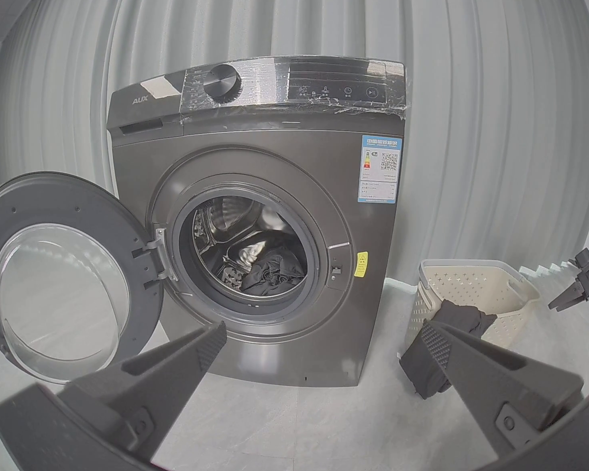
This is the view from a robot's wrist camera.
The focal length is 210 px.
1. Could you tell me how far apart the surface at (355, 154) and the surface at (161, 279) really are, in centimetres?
49.6 cm
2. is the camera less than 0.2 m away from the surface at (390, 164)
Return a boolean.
false
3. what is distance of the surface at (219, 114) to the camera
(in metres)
0.312 m
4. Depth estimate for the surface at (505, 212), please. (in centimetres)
81.2 cm
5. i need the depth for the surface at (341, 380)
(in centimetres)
56.0 cm
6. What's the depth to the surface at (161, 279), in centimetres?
45.3 cm
